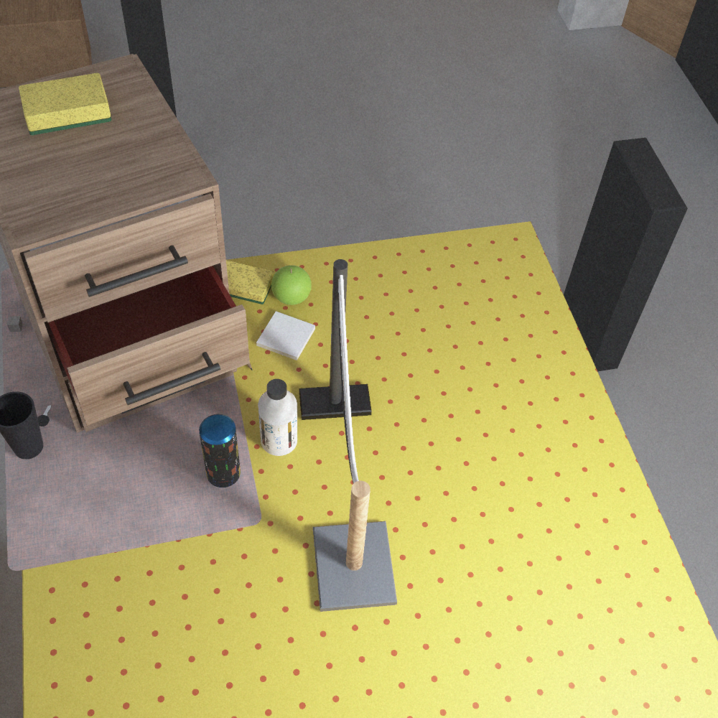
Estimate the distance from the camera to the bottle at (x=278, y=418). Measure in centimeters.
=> Approximately 144 centimeters
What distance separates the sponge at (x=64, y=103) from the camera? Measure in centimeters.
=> Approximately 131 centimeters
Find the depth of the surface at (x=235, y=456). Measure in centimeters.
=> Approximately 143 centimeters
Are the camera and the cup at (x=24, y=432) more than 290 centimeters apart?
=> No
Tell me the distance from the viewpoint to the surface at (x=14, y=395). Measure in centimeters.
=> Approximately 145 centimeters
